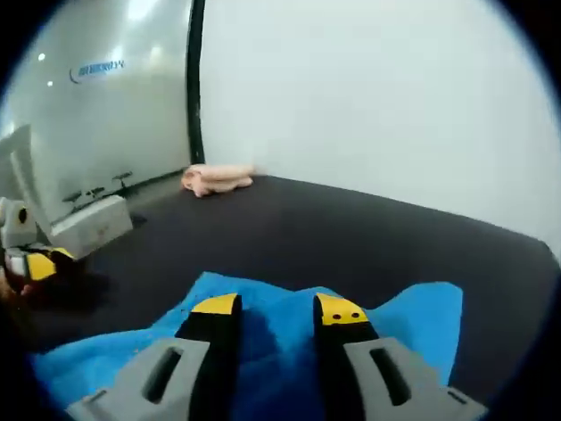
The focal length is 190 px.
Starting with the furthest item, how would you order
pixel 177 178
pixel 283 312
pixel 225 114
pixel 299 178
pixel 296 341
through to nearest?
pixel 177 178 > pixel 225 114 > pixel 299 178 > pixel 283 312 > pixel 296 341

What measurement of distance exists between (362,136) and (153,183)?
74.5cm

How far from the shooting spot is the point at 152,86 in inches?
19.04

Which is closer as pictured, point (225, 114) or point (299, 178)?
point (299, 178)

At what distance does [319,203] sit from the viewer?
0.376 metres

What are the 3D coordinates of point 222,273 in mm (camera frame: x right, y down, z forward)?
(-66, 72, 201)

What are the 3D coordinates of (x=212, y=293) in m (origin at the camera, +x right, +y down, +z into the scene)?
(-0.061, 0.075, 0.152)

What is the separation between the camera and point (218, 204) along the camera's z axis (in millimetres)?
393

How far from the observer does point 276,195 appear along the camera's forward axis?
1.402ft

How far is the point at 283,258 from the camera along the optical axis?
22.5 cm

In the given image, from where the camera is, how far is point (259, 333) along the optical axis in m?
0.103

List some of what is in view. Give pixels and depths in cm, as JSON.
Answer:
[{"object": "black bench", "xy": [353, 236], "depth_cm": 26.0}, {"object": "blue cloth", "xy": [263, 352], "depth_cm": 9.0}]

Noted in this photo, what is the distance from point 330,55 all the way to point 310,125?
198mm

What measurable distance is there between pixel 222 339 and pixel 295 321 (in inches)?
2.44

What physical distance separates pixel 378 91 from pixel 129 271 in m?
0.556

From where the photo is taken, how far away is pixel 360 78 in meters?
0.318

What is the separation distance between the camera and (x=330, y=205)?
1.202ft

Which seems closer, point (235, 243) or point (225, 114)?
point (235, 243)
